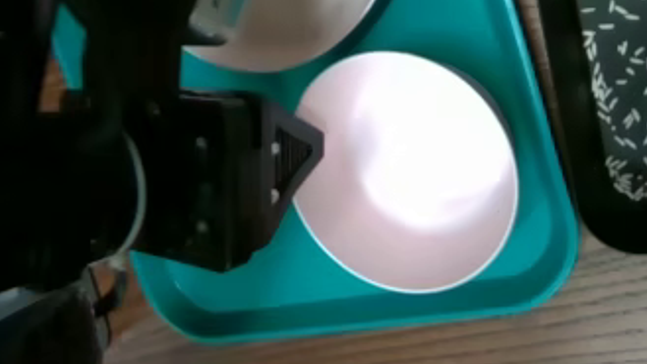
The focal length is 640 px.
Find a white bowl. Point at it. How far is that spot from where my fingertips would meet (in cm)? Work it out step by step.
Where the fingertips would meet: at (398, 326), depth ~ 9.5 cm
White bowl: at (408, 199), depth ~ 35.9 cm
Ahead = object depth - fingertip depth = 35.9 - 9.5 = 26.4 cm
Right of the fingertips ~ 0.5 cm
Down from the fingertips ~ 2.6 cm
Total distance = sqrt(ahead**2 + right**2 + down**2) = sqrt(26.4**2 + 0.5**2 + 2.6**2) = 26.5 cm
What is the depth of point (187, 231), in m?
0.242
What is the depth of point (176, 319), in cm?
43.7
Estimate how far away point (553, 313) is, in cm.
34.2
